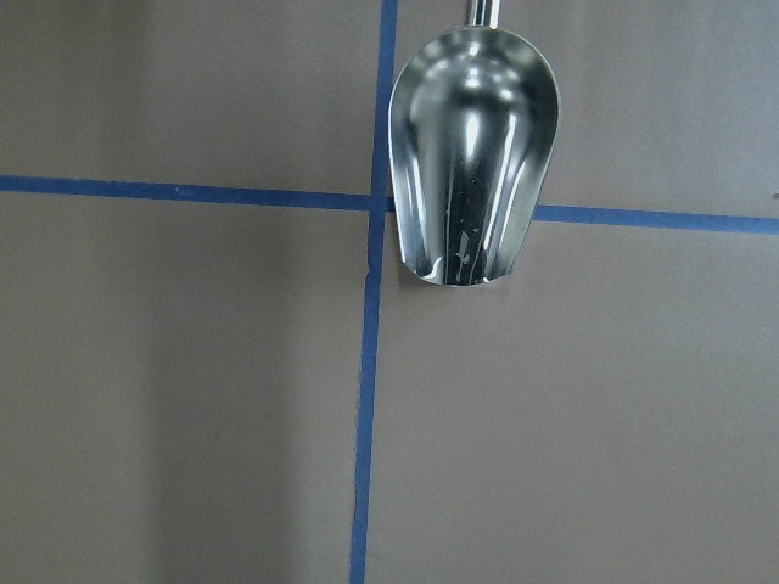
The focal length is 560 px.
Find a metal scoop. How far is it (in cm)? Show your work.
Position in the image: (472, 157)
Edge pixels: (388, 142), (553, 142)
Size in pixels = 553 − 388 = 165 px
Real size ≈ 9.4 cm
Distance = focal length × real size ÷ size in pixels = 560 × 9.4 ÷ 165 = 31.9 cm
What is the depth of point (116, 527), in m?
0.35
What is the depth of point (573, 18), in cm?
35.6
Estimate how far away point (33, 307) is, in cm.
35.1
